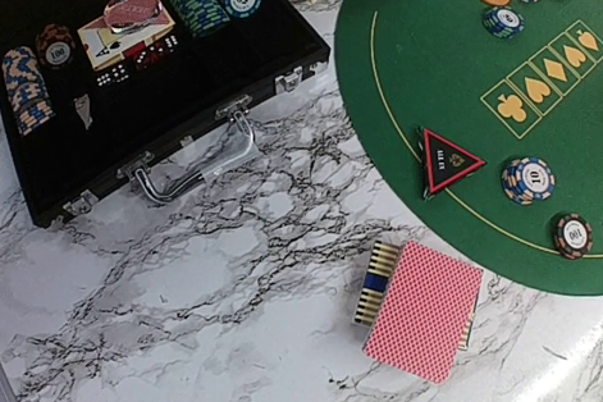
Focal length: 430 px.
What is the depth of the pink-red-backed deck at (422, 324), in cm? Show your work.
Real size ≈ 9.0 cm
Endpoints: (404, 372), (449, 256)
Apparent size = √((449 - 404)² + (372 - 256)²) = 124 px
Distance = focal length × real size / apparent size = 430 × 9.0 / 124 = 31.2 cm
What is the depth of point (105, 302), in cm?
31.3
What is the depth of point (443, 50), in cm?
41.3
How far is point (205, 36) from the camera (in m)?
0.373
